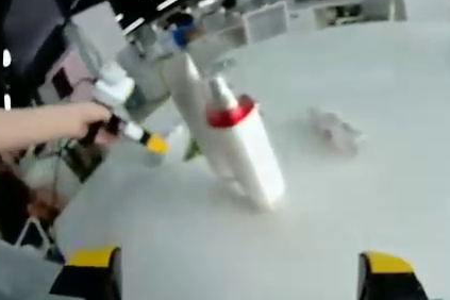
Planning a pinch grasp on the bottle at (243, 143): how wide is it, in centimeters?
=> 4.6 centimeters.
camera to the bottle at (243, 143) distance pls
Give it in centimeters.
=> 20.0 centimeters.
